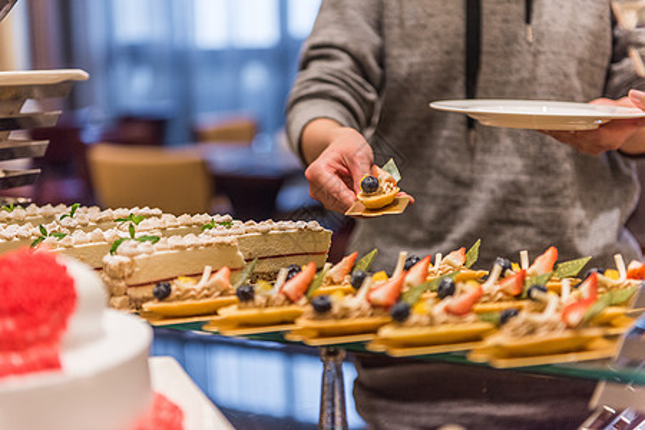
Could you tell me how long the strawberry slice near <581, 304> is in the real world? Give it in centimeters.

4.0

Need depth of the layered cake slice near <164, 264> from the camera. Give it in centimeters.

98.4

